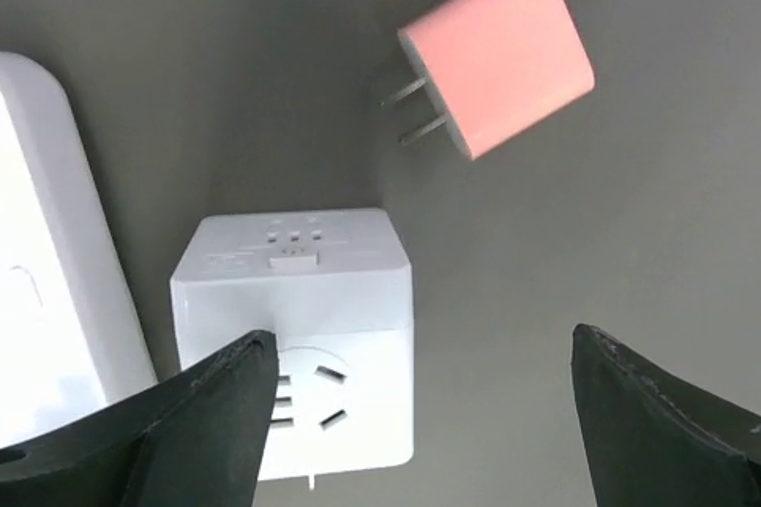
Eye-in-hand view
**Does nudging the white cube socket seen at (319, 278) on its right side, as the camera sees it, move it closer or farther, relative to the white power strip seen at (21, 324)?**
Closer

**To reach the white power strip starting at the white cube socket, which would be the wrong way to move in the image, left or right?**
Right

